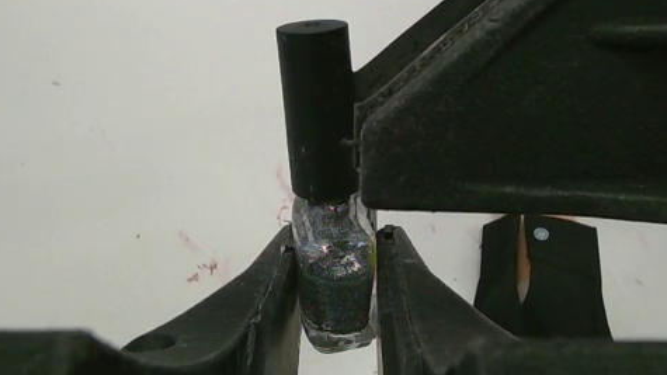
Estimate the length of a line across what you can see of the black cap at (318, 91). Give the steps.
Real span ~ 3.5 cm
Endpoints: (311, 22), (329, 201)
Span in the image = sqrt((329 - 311)**2 + (201 - 22)**2) = 180 px
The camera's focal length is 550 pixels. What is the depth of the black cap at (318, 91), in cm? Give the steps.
Depth = focal length * real span / span in the image = 550 * 3.5 / 180 = 10.7 cm
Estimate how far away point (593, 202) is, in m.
0.073
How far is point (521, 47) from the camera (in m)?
0.068
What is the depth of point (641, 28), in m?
0.067
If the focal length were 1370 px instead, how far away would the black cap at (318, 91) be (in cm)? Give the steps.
Depth = focal length * real span / span in the image = 1370 * 3.5 / 180 = 26.6 cm
